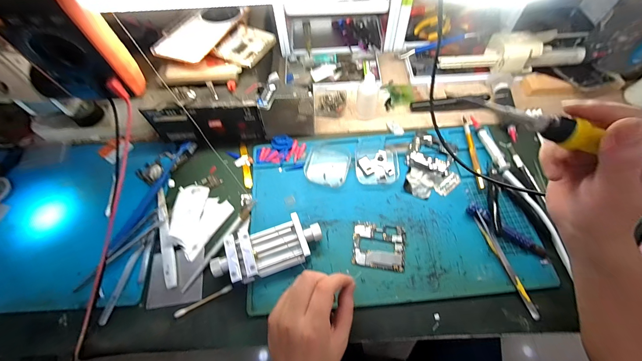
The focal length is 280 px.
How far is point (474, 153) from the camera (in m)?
0.427
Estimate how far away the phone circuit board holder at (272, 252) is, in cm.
36.0
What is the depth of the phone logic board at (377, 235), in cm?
37.1
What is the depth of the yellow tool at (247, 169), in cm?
44.3
